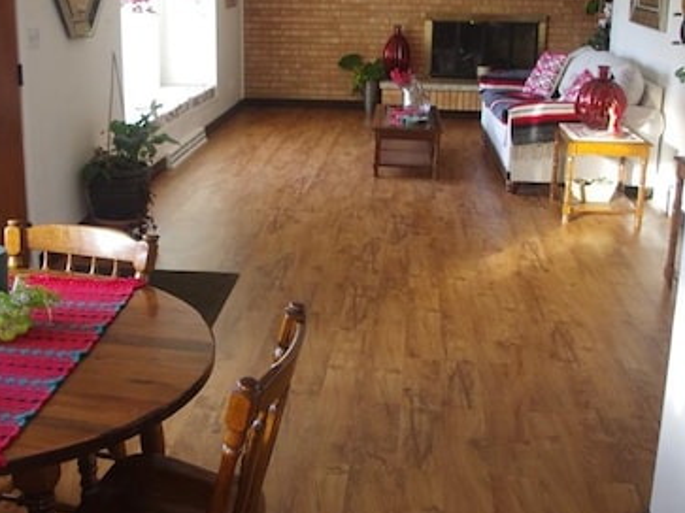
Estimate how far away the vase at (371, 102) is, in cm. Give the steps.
Edge pixels: (372, 80), (369, 120)
Real span ≈ 38.1 cm
Span in the image = √((372 − 369)² + (120 − 80)²) = 40 px
Focal length ≈ 970 px
Depth = focal length × real span / span in the image = 970 × 38.1 / 40 = 923.9 cm
